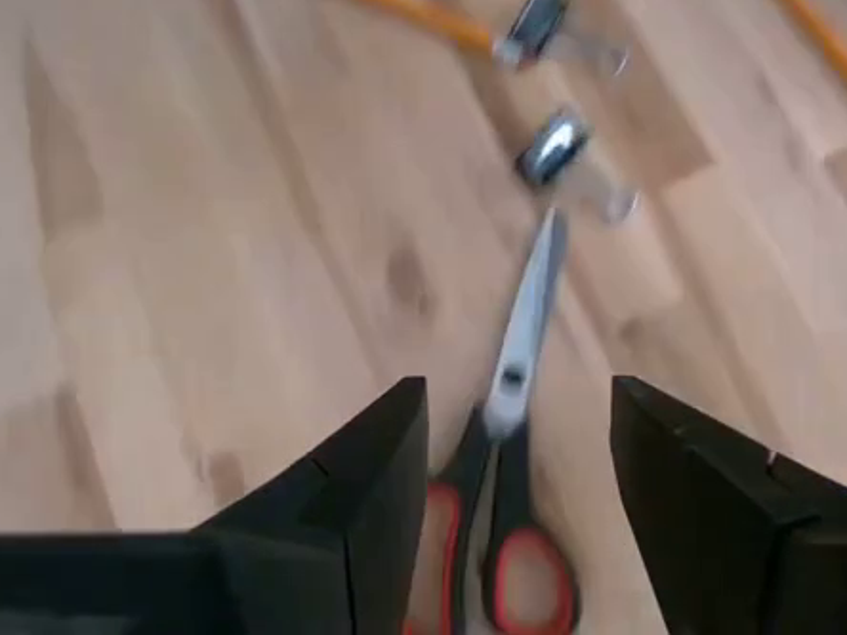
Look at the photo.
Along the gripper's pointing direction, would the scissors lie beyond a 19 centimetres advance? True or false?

False

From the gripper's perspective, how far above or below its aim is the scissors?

The scissors is 8.8 centimetres down.

